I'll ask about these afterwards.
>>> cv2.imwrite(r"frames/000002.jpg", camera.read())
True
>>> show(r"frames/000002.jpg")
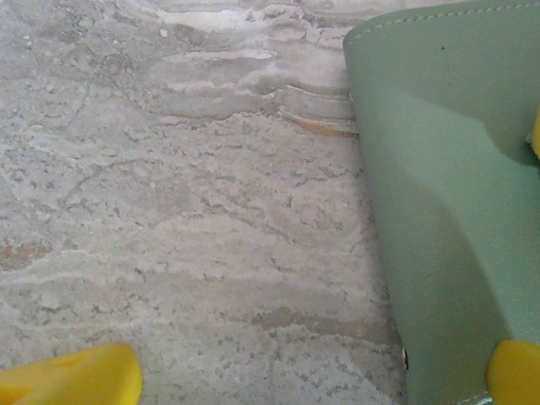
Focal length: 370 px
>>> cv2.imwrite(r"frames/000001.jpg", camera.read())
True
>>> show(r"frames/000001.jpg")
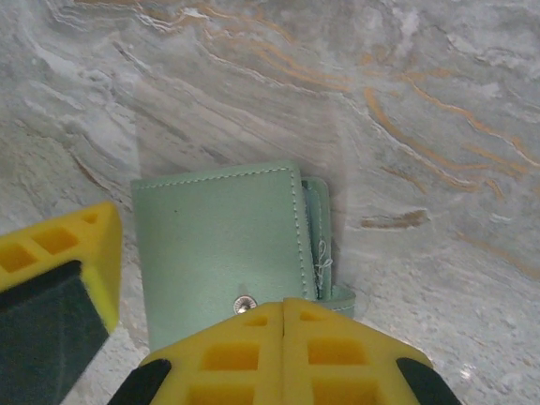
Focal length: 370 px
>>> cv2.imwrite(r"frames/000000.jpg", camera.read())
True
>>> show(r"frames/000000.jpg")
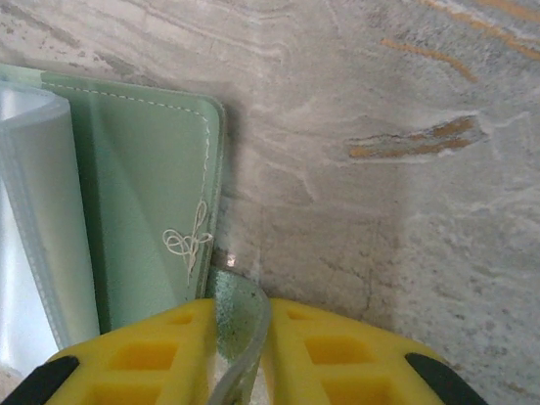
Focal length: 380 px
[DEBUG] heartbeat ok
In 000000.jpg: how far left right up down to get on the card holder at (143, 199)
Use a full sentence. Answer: In the plane normal to the approach direction, the tool must move to align with the card holder at (143, 199) by 25 mm left and 23 mm up.
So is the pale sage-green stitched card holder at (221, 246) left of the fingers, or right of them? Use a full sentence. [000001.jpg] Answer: The pale sage-green stitched card holder at (221, 246) lies to the gripper's left.
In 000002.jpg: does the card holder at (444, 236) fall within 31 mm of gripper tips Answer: No.
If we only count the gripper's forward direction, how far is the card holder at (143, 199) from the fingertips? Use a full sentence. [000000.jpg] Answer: Looking down the gripper's axis, the fingertips are behind the card holder at (143, 199) by 16 mm.
